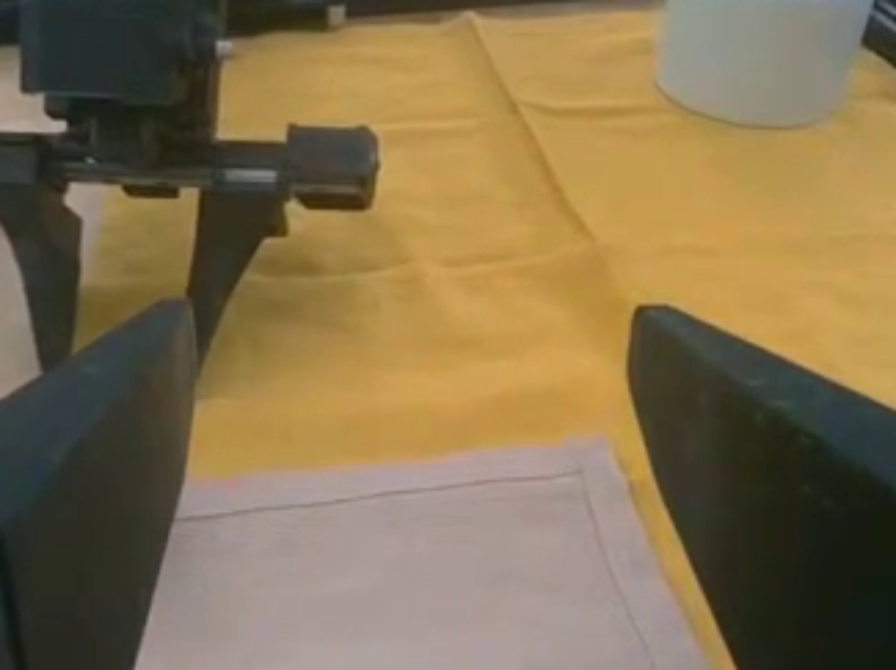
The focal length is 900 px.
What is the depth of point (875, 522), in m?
0.064
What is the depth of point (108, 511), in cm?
7.7
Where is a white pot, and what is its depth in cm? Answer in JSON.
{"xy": [762, 45], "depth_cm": 43.9}
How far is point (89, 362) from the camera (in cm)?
8.6
